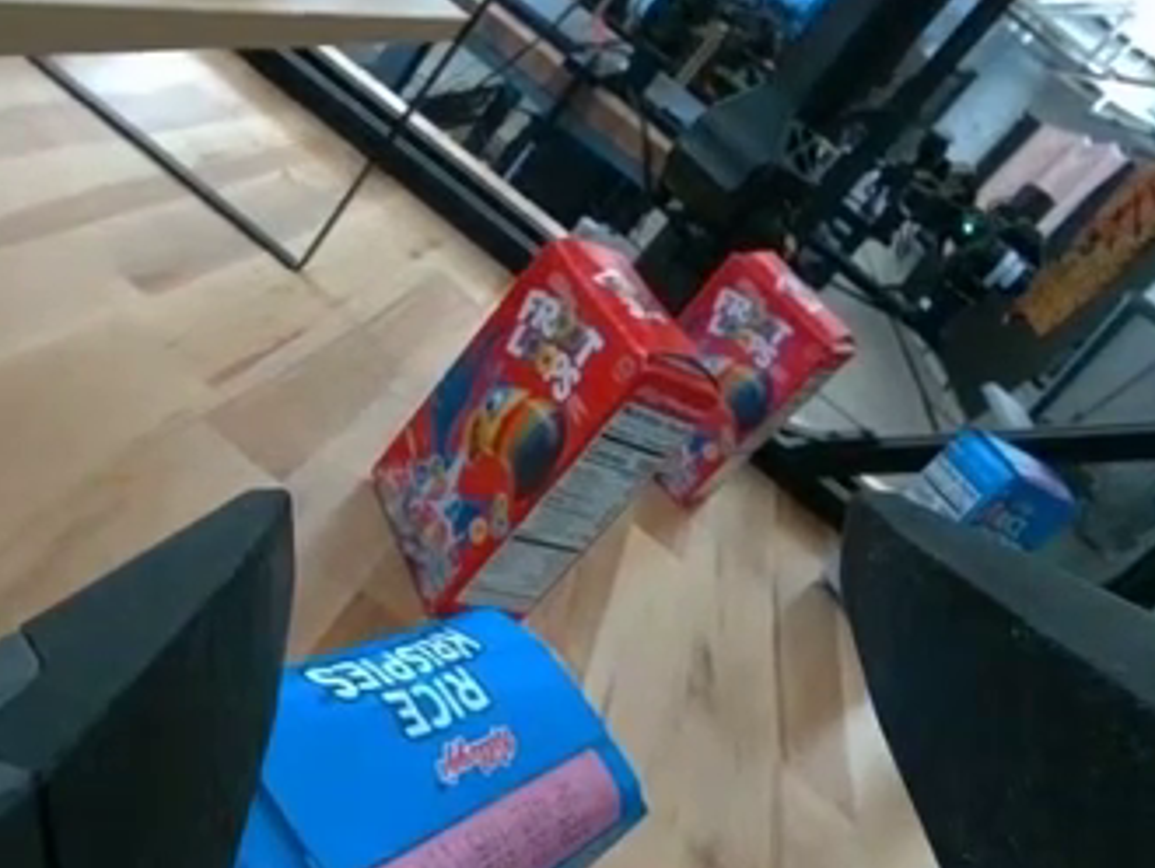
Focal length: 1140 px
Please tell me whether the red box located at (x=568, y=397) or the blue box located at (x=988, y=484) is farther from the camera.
the blue box
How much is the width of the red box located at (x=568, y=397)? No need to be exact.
3 in
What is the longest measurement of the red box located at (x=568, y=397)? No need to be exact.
5 in
